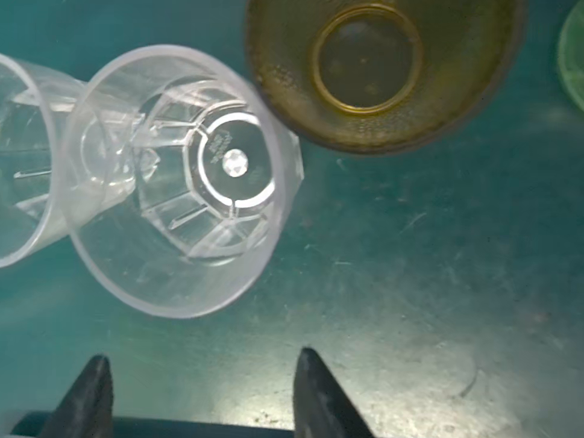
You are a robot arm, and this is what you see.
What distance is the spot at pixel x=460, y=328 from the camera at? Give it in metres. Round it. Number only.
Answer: 0.21
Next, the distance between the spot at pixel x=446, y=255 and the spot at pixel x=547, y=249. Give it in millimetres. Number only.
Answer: 35
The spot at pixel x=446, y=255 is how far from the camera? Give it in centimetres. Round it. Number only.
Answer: 20
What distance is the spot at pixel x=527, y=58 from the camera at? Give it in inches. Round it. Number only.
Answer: 7
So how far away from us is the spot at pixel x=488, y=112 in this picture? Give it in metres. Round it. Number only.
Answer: 0.19
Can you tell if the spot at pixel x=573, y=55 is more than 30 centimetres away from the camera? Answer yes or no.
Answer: No
